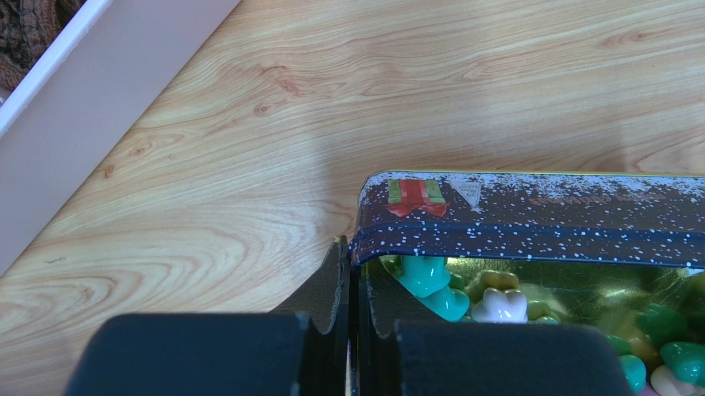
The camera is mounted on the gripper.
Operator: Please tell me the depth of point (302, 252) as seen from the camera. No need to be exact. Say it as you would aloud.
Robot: Twenty-one centimetres
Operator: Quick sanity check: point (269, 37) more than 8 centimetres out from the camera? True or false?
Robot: True
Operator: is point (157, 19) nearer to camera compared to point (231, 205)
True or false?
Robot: True
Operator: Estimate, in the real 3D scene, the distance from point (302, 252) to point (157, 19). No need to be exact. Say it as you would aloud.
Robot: Thirteen centimetres
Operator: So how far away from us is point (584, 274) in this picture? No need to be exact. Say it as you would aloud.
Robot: Eighteen centimetres
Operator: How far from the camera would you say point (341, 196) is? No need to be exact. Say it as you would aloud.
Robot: Twenty centimetres
